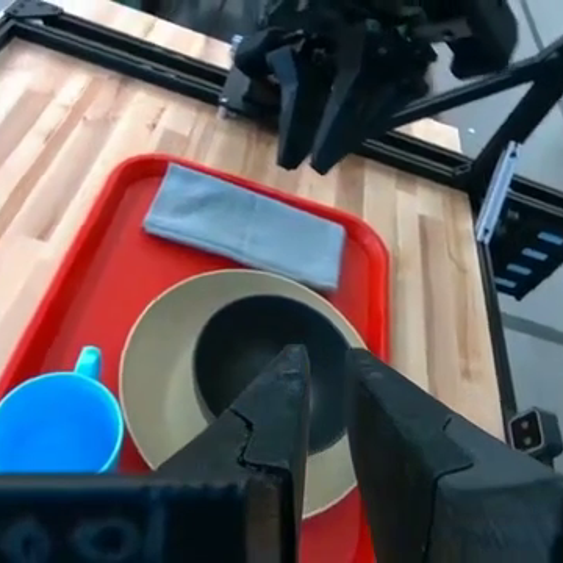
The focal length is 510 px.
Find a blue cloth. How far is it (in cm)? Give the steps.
Position in the image: (211, 216)
Edges: (157, 196), (340, 257)
Apparent size = sqrt((340 - 157)**2 + (257 - 196)**2) = 193 px
Real size ~ 23.6 cm
Depth = focal length * real size / apparent size = 510 * 23.6 / 193 = 62.4 cm
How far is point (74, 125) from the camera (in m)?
0.66
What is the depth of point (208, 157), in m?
0.70
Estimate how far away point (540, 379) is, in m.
1.91
